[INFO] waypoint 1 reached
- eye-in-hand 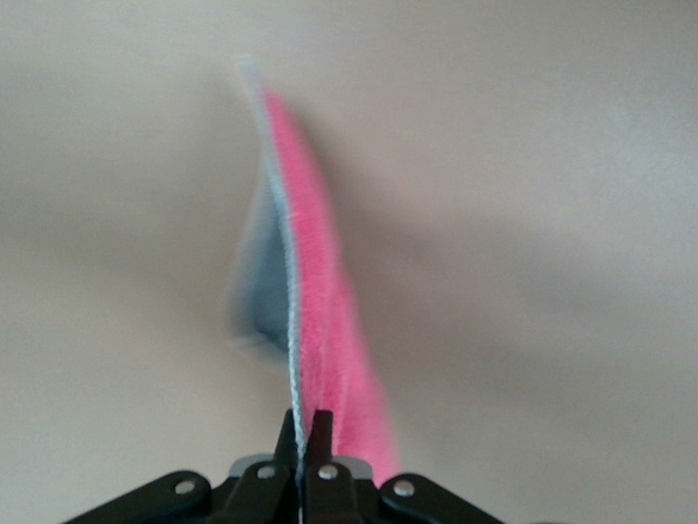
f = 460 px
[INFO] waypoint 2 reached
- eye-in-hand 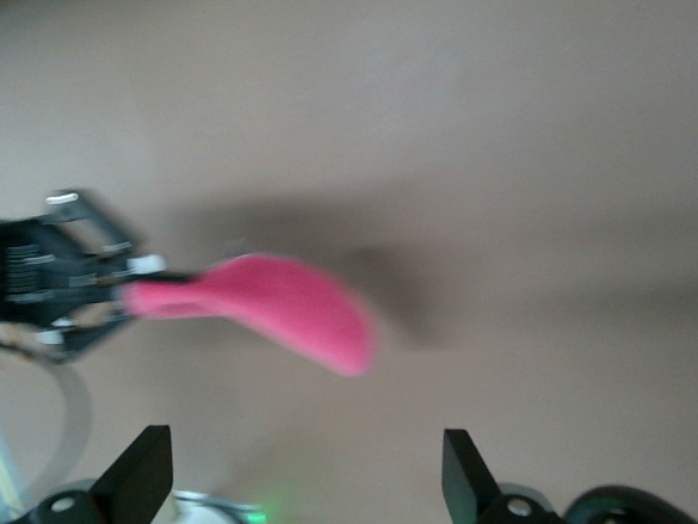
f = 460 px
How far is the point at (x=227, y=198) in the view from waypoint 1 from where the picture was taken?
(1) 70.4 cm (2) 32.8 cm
(2)
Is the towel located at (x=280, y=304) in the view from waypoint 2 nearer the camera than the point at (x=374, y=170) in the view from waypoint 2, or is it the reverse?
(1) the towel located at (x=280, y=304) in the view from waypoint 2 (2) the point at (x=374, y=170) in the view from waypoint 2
(1)
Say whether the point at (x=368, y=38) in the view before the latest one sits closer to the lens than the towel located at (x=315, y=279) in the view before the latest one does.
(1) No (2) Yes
(1)
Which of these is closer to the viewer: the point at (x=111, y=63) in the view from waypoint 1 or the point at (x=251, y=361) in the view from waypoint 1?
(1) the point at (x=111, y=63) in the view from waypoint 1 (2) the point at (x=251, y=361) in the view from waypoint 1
(1)
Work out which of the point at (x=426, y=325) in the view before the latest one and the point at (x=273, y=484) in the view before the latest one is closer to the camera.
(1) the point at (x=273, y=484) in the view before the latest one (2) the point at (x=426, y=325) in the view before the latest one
(1)
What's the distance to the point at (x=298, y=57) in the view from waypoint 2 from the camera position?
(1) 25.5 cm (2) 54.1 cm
(2)
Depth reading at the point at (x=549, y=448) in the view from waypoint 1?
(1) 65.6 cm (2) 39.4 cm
(2)
